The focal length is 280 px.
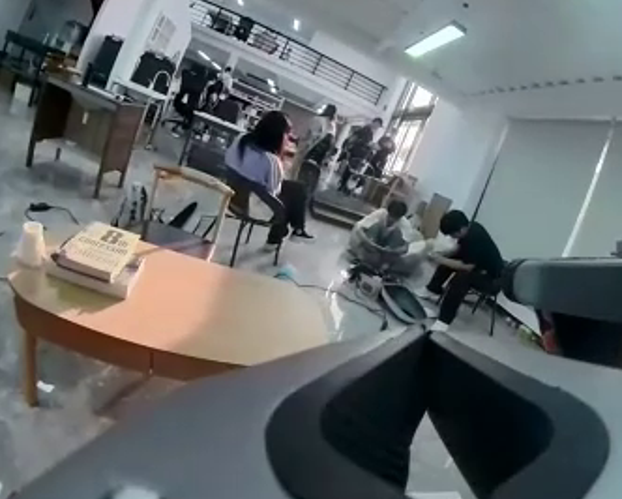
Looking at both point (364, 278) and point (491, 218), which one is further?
point (491, 218)

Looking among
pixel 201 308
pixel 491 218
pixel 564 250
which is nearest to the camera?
pixel 201 308

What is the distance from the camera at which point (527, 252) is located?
8.768 ft

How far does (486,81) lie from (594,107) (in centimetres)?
182.1

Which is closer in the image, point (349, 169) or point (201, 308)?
point (201, 308)

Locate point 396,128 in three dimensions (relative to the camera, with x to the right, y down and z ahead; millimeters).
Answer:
(1491, -2254, 4798)

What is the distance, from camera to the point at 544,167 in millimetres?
2547

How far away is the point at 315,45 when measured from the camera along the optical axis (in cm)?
465.0

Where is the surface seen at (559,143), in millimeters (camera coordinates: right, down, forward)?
(2927, -1221, 2341)

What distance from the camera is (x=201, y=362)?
0.78 m

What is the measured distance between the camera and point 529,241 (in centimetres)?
267.1

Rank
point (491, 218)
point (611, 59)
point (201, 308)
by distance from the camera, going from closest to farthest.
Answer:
point (201, 308) → point (611, 59) → point (491, 218)

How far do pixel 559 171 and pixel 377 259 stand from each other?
7.964 feet

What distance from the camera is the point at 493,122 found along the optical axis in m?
3.35

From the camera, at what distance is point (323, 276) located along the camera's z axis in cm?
253.2

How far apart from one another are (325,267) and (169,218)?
53.59 inches

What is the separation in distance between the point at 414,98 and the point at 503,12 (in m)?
3.00

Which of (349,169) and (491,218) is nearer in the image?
(491,218)

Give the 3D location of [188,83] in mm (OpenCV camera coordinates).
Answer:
(-2278, -2650, 4514)

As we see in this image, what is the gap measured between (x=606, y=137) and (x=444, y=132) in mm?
2936

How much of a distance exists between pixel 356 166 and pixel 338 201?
27.63 inches

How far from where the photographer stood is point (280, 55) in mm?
4858

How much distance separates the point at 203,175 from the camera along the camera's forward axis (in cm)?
141.2
